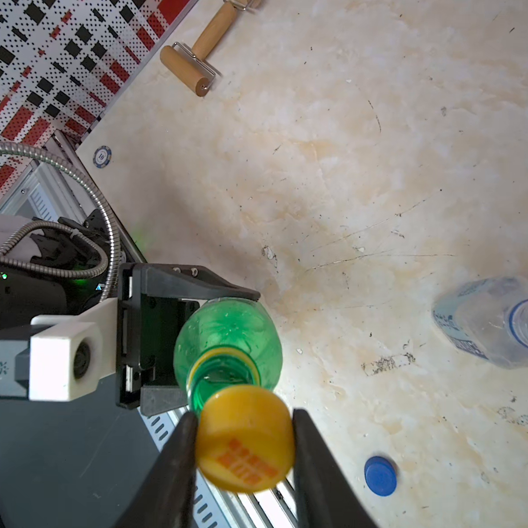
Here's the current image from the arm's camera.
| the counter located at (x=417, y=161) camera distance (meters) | 0.367 |
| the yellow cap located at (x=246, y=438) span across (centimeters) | 2.7 |
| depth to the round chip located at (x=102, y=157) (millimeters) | 548 |
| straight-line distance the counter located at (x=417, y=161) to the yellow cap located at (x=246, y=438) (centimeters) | 38.9 |
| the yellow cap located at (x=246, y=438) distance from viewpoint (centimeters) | 8.1 |
